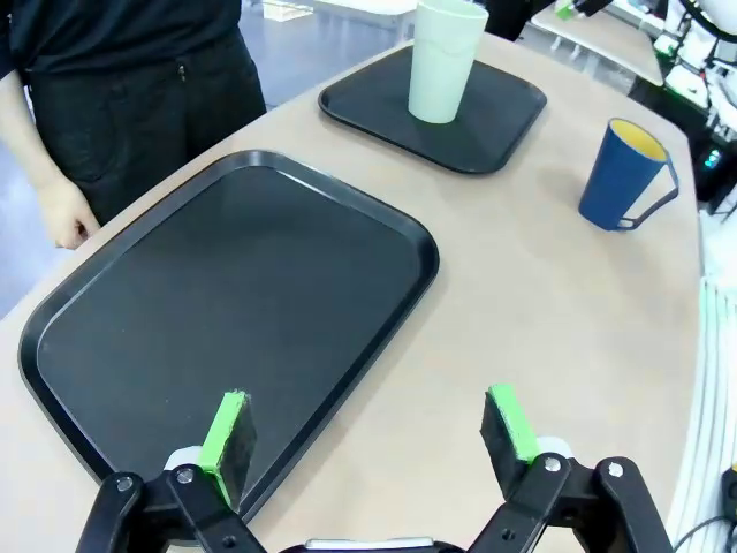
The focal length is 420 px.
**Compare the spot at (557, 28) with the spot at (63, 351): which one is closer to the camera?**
the spot at (63, 351)

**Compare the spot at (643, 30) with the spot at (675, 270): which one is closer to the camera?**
the spot at (675, 270)

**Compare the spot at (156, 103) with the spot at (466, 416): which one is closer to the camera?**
the spot at (466, 416)

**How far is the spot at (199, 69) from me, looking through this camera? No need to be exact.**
around 0.50 m

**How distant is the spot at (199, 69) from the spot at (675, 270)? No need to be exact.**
around 0.69 m

